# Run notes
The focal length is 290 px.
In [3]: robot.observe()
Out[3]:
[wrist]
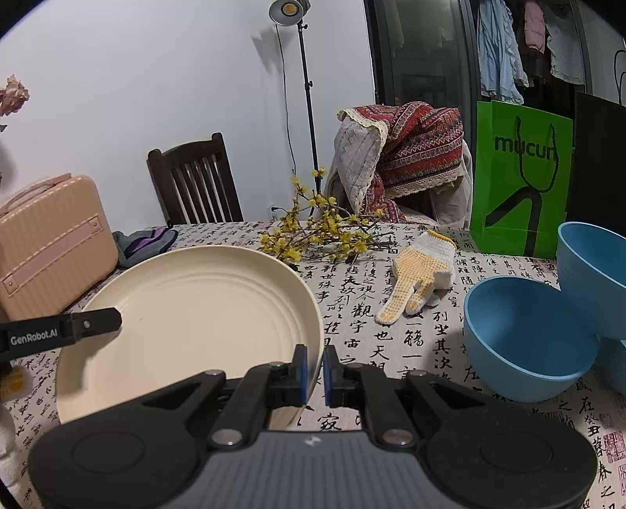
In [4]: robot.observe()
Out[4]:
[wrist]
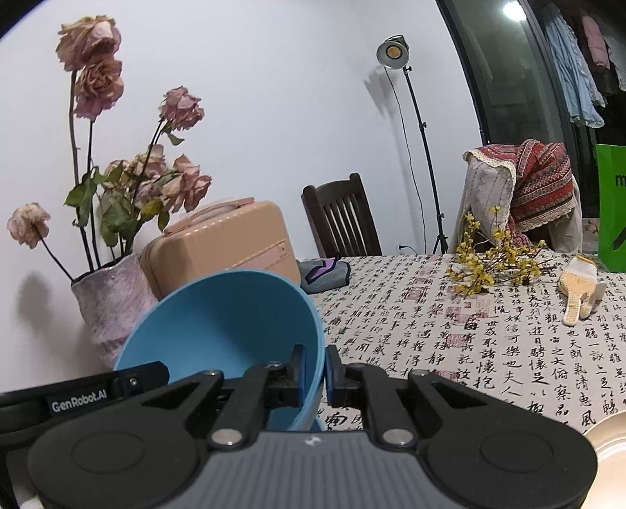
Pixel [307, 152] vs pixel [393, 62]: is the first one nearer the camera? Yep
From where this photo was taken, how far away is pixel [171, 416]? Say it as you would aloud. Sixty-one millimetres
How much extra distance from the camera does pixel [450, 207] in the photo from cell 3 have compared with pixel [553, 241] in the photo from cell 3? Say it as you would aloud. Six hundred thirty-five millimetres
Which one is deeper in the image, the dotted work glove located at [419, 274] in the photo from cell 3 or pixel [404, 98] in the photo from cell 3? Pixel [404, 98] in the photo from cell 3
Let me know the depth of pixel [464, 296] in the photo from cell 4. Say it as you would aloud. Five hundred eight millimetres
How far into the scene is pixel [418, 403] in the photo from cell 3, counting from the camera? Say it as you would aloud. Seventy-three millimetres
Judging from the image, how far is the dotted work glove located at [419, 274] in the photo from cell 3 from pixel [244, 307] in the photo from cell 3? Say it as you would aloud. Two hundred eighty-two millimetres
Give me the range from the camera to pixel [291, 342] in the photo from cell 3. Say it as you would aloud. One hundred seventy-seven millimetres
